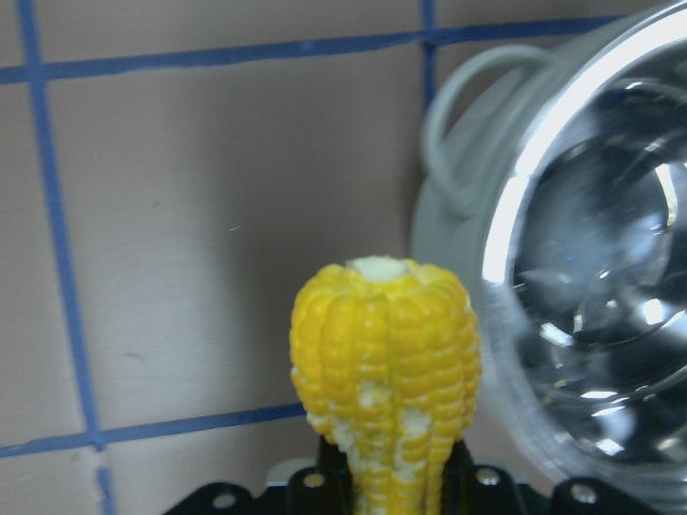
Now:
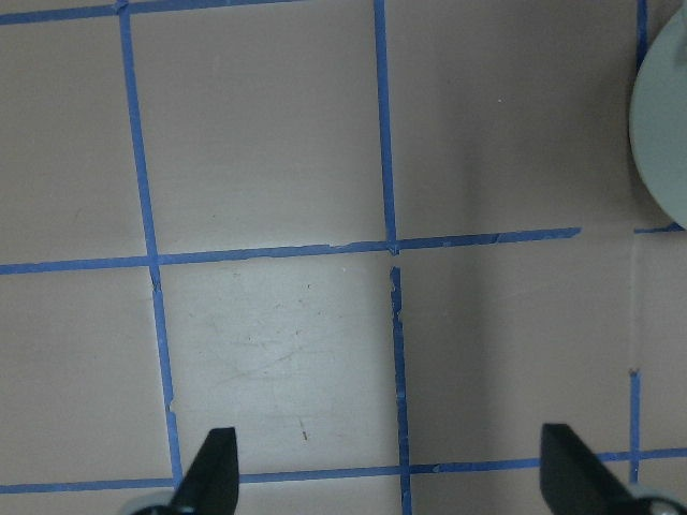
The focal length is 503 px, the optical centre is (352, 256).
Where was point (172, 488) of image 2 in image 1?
out of view
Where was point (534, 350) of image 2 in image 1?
out of view
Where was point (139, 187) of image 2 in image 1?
out of view
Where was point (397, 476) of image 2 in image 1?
out of view
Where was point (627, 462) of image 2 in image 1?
out of view
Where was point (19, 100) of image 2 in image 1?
out of view
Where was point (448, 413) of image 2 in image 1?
out of view
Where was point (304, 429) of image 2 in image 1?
out of view
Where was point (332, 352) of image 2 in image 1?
out of view
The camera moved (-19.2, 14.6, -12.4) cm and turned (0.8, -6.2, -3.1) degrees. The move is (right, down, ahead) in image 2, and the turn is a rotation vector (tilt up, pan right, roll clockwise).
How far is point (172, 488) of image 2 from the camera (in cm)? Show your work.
In image 1: out of view, so can't triangulate
Estimated depth ~ 52.3 cm
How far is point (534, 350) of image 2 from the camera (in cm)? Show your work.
In image 1: out of view, so can't triangulate
Estimated depth ~ 49.8 cm
